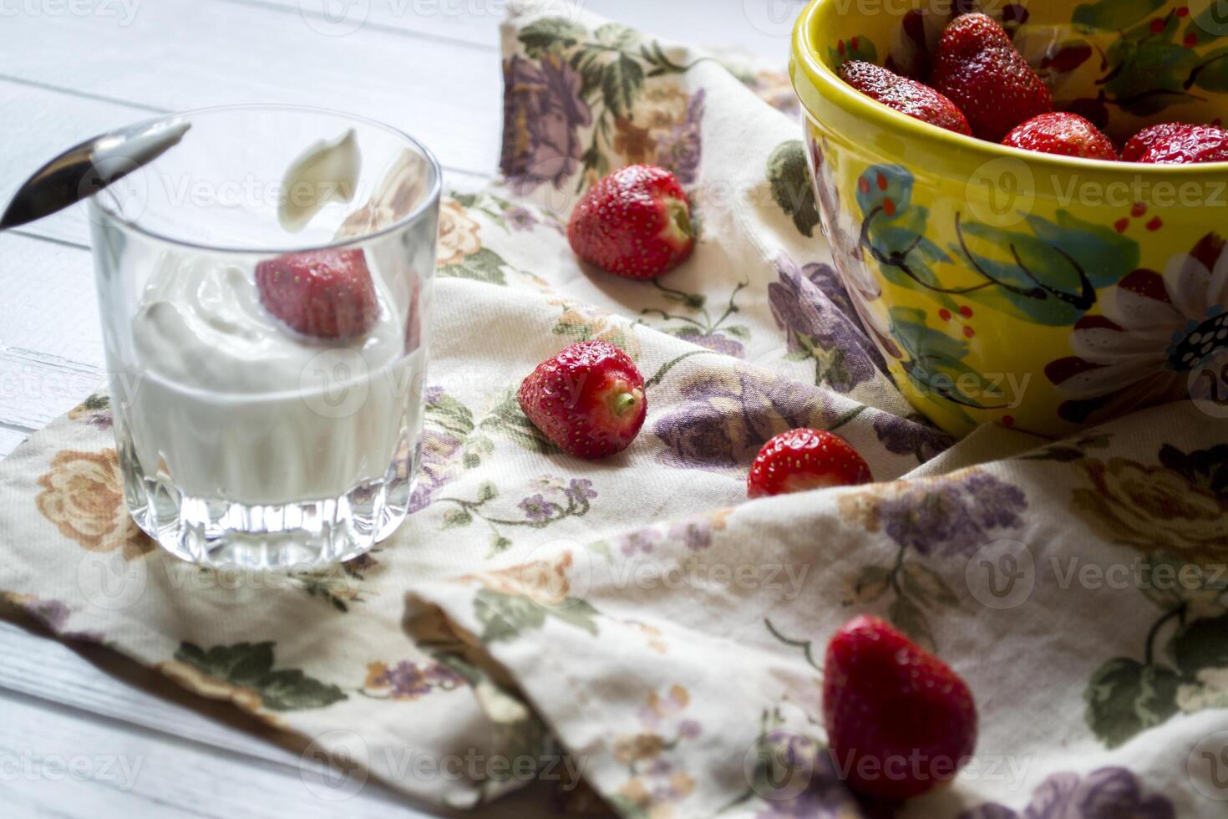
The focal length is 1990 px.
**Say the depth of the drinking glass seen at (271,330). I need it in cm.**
45 cm from the camera.

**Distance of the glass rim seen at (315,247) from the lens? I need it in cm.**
It's roughly 43 cm from the lens.

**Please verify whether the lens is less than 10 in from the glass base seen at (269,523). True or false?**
false

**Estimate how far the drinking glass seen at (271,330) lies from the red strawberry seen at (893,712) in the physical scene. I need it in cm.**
approx 16 cm

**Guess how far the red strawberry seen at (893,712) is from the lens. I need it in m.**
0.42 m or so.

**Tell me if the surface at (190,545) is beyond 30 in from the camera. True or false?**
false

